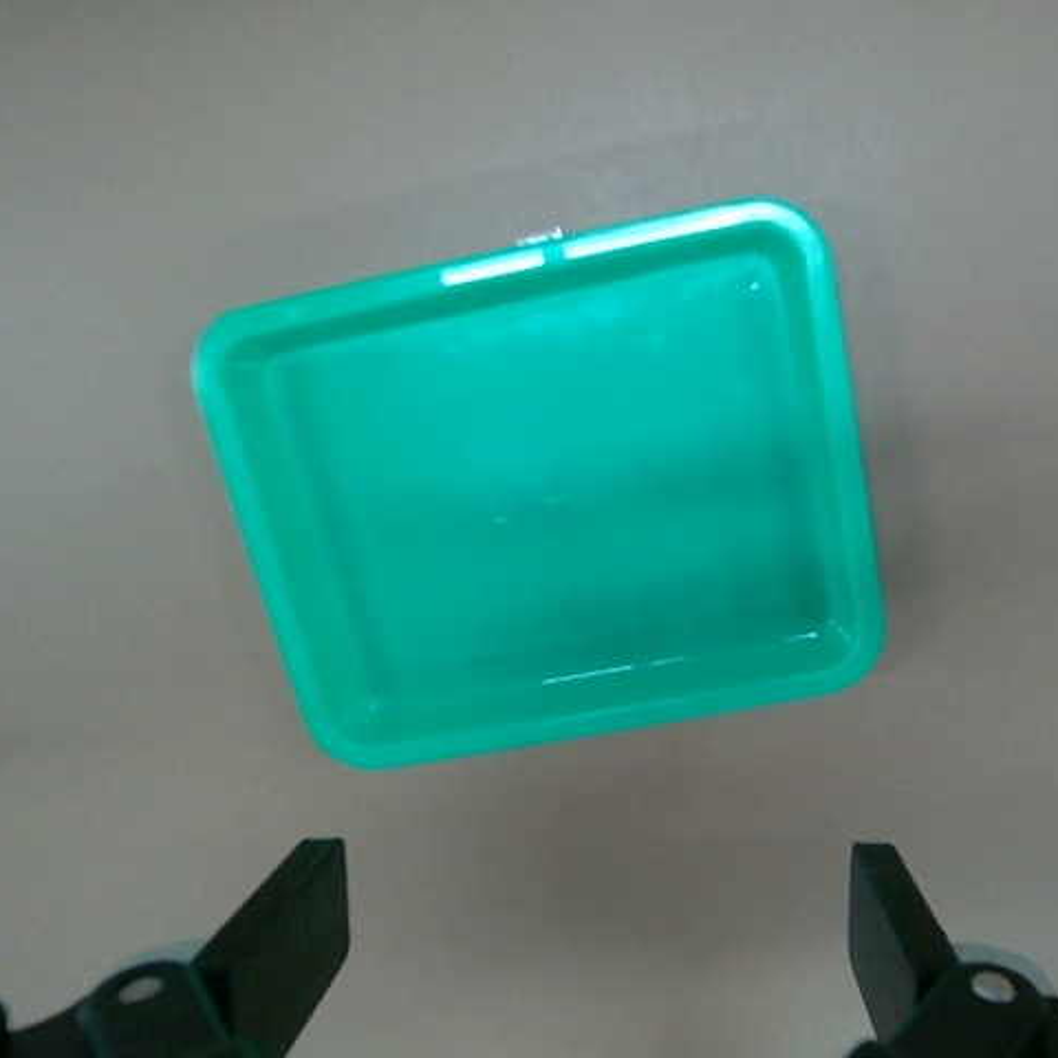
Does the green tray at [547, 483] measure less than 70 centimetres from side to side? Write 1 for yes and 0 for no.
1

